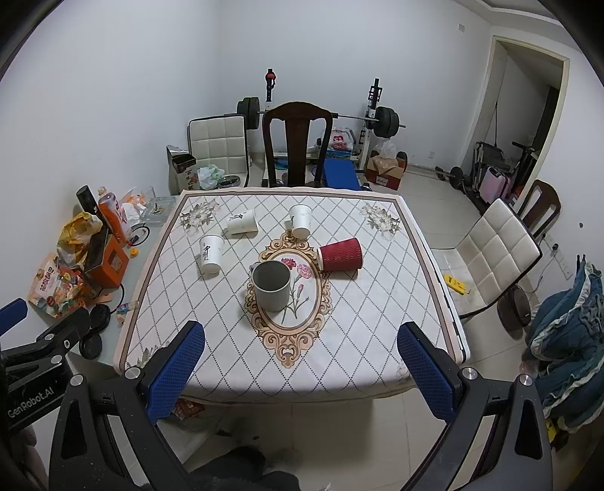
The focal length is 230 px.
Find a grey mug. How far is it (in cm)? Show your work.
Pixel: (271, 277)
Endpoints: (269, 260), (274, 311)
Apparent span = √((274 - 269)² + (311 - 260)²) = 51 px
True span ≈ 12.1 cm
Depth = focal length × true span / apparent span = 230 × 12.1 / 51 = 54.6 cm
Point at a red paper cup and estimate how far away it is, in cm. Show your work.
Pixel: (340, 256)
Endpoints: (318, 259), (362, 252)
Apparent span = √((362 - 318)² + (259 - 252)²) = 45 px
True span ≈ 11.4 cm
Depth = focal length × true span / apparent span = 230 × 11.4 / 45 = 58.3 cm
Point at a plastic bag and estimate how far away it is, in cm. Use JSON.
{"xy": [210, 174], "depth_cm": 134.5}
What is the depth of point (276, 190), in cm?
86.9
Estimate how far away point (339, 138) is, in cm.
203.4
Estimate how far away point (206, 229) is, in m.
0.717
